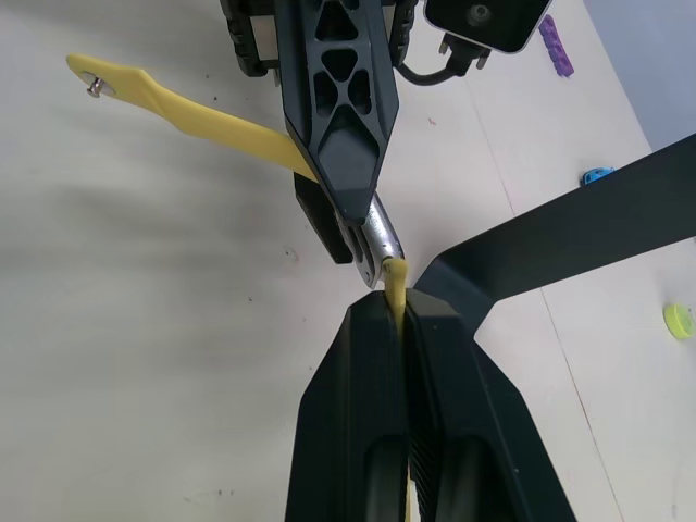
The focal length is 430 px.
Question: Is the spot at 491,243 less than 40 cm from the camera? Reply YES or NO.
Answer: YES

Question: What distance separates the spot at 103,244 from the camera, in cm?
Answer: 17.2 cm

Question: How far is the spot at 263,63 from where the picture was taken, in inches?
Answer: 5.5 in

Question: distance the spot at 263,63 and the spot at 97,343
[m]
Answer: 0.117 m

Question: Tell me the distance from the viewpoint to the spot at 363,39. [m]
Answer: 0.106 m

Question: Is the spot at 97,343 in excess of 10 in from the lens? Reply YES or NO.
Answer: NO

